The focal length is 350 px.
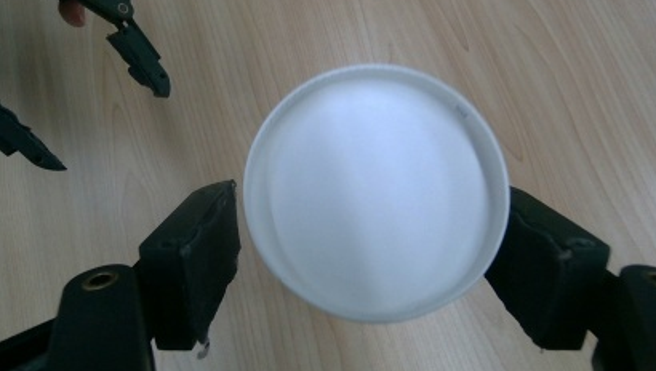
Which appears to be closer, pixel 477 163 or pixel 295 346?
pixel 477 163

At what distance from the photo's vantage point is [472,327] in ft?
0.77

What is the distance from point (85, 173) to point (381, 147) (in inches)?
10.37

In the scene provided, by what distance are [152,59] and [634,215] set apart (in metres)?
0.34

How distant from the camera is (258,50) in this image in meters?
0.28

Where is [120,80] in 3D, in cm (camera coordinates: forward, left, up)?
(27.7, 16.7, 8.5)

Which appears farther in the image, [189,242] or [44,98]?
[44,98]

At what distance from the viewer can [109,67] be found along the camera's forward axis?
279 millimetres

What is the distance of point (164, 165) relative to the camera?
26.2cm

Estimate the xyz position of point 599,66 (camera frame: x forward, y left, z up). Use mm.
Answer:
(274, -215, 95)

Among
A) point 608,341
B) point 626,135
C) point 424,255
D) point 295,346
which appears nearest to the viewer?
point 608,341

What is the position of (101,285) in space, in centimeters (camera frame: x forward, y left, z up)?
(6.3, 4.2, -1.8)

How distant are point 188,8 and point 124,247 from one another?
7.88 inches

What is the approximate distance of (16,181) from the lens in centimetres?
26.1

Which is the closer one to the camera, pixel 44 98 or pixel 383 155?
pixel 383 155

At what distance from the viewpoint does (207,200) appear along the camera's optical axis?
0.09 meters

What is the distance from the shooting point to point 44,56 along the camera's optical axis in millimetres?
282

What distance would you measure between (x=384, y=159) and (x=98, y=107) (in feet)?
0.90

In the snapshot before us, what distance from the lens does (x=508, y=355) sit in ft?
0.76

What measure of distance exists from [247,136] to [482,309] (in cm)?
20.9

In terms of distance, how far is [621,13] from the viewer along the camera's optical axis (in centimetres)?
28.3

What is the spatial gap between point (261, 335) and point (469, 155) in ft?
0.69

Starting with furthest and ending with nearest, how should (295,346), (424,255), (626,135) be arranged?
(626,135), (295,346), (424,255)
